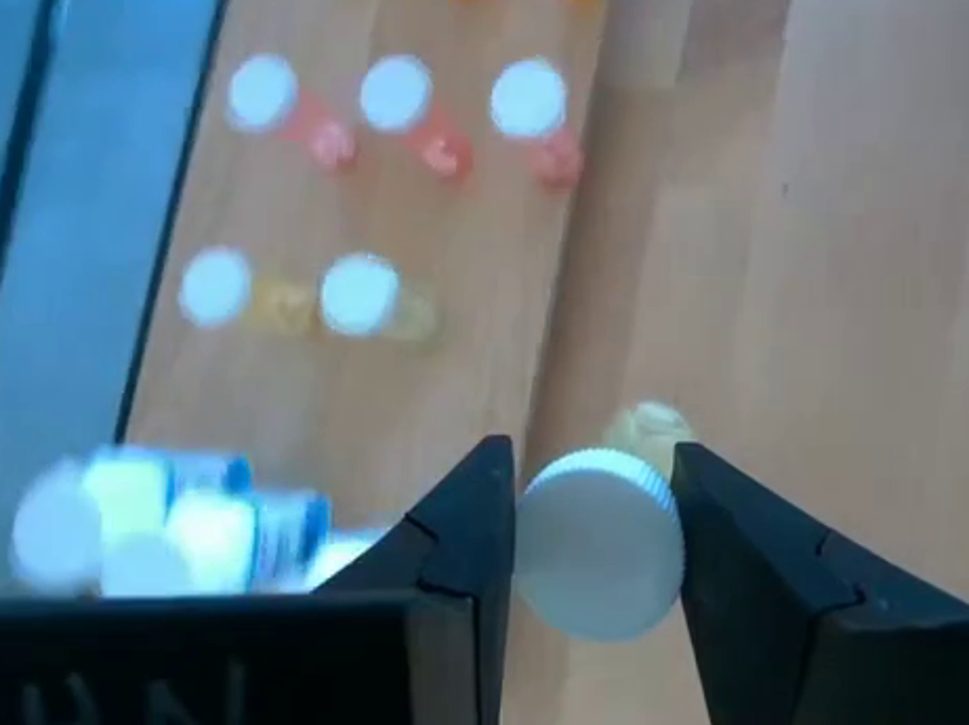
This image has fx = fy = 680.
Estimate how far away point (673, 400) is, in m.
0.33
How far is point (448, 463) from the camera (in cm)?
29.6
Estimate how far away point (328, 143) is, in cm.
30.2
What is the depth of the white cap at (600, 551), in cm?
10.0
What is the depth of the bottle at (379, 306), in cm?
25.3
